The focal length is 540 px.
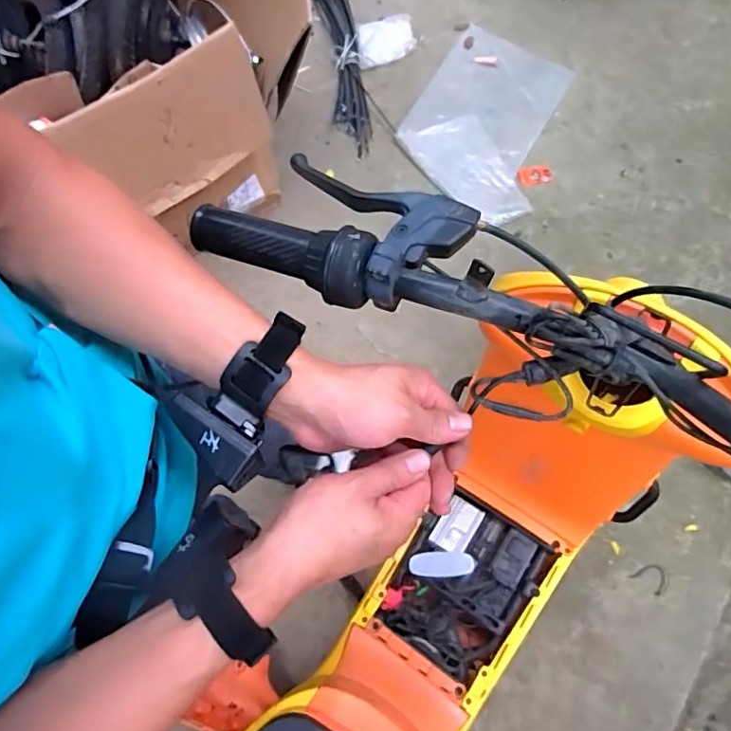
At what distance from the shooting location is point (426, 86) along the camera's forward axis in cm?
160.0

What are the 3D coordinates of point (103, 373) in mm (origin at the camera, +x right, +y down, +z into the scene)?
(-169, 5, 352)

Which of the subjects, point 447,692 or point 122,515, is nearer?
point 122,515

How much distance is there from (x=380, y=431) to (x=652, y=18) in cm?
200.9

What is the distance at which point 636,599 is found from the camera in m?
1.22

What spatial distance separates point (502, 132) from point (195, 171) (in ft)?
2.98

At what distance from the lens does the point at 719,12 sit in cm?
172.2

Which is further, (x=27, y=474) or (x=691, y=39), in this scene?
(x=691, y=39)

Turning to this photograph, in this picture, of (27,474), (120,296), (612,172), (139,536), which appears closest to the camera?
(27,474)

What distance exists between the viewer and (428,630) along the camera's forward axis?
97.5 centimetres

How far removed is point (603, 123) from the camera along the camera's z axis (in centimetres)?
160.3

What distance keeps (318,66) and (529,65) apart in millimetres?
659

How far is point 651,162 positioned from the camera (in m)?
1.55

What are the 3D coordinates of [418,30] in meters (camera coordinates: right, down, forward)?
(0.169, -1.062, 1.698)

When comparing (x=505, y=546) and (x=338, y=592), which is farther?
(x=338, y=592)

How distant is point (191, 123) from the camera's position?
1.07m

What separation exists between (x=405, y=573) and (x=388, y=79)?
53.96 inches

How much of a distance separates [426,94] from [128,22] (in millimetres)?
804

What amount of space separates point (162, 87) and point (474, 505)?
978 mm

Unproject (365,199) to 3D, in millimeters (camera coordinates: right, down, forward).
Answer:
(0, -123, 400)

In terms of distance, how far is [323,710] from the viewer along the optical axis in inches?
26.19

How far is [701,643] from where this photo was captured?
119.7 centimetres

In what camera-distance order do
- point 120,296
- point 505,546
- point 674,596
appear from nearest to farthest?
point 120,296 < point 505,546 < point 674,596
